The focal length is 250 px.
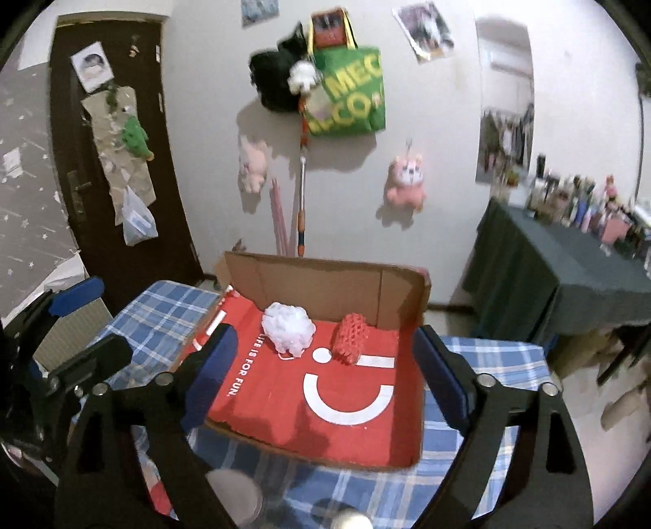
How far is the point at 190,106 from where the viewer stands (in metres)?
1.134

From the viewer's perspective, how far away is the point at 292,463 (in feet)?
0.790

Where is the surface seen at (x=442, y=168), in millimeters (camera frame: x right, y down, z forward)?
(545, -418, 1009)

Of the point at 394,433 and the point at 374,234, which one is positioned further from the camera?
the point at 374,234

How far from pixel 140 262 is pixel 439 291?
70.48 inches

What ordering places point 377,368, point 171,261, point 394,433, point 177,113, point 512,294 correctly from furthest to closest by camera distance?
point 171,261, point 177,113, point 512,294, point 377,368, point 394,433

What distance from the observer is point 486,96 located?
755mm

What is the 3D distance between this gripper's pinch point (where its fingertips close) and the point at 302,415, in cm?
26.0

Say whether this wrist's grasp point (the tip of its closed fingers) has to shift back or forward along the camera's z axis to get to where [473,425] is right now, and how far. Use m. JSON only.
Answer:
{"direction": "back", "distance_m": 0.076}

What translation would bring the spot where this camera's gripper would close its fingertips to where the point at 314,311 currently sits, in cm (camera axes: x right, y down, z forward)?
(-1.7, 6.0, 33.3)

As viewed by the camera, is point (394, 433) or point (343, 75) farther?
point (343, 75)

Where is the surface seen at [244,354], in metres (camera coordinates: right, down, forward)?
(-0.140, 0.168, 0.408)

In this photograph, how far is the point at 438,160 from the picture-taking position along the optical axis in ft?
3.265

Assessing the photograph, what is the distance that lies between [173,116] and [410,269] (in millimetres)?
1638

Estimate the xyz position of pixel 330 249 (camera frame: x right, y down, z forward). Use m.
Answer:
(0.044, -0.056, 1.413)

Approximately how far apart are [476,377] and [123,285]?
1566mm

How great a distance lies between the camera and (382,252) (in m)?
1.335

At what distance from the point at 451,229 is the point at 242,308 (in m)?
1.083

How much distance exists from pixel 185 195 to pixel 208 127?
52.2 centimetres

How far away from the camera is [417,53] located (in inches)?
29.40

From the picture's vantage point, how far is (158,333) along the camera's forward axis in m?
0.446

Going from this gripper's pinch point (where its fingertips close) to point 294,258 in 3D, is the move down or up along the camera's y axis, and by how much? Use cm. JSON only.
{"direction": "up", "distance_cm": 3.9}

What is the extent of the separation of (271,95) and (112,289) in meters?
1.272

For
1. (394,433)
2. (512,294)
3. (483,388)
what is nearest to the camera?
(483,388)

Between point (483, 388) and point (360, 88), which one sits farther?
point (360, 88)

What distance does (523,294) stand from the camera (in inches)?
24.78

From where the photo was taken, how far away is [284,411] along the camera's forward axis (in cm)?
31.4
